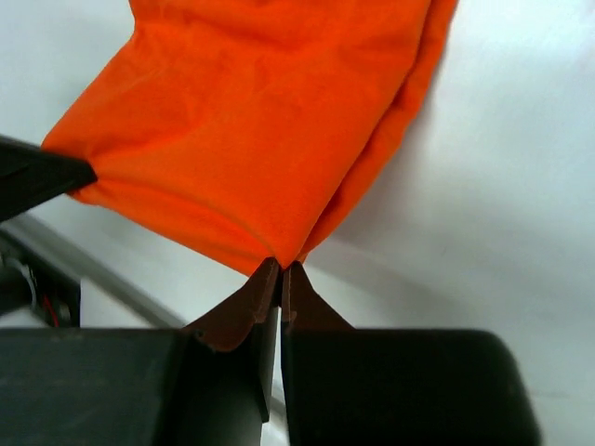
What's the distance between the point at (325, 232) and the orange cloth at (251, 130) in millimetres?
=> Roughly 73 millimeters.
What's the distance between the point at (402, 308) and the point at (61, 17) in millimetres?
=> Roughly 381 millimeters.
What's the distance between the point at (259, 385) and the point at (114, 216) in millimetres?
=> Roughly 346 millimeters.
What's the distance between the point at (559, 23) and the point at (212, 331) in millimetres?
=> Roughly 197 millimeters.
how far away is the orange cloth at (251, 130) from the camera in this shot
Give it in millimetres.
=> Roughly 205 millimeters.
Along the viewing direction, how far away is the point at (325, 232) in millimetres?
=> Roughly 185 millimeters.
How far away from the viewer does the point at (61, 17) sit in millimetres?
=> Roughly 324 millimeters.
